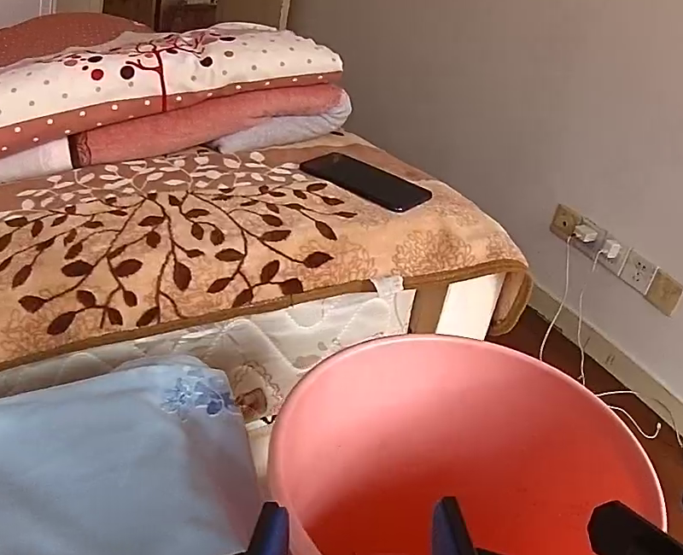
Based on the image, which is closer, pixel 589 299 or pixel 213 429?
pixel 213 429

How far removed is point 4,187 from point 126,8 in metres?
3.088

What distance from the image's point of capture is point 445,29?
163.8cm

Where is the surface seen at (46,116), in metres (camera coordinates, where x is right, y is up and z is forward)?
(-0.323, 0.193, 0.501)

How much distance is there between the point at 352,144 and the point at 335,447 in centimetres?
53.2

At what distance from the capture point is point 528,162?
1446 millimetres

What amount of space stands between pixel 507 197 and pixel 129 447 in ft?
4.756

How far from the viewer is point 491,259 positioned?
0.571 meters

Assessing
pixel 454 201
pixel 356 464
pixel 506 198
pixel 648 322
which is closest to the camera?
pixel 356 464

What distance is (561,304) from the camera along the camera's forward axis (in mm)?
1392

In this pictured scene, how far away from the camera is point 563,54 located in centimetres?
127.7

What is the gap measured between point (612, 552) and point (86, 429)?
0.867 feet

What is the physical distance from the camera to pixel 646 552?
0.113 m

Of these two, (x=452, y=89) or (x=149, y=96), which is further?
(x=452, y=89)

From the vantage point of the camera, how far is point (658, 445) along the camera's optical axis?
1.021 metres

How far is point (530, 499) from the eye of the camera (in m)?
0.342

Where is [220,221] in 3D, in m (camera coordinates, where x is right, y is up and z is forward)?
(-0.115, 0.056, 0.497)

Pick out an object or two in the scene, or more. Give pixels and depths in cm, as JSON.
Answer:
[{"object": "light blue sheet", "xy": [84, 467], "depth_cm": 24.7}, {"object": "black phone", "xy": [366, 183], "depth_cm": 61.0}, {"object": "leaf-patterned blanket", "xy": [102, 279], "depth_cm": 40.5}]
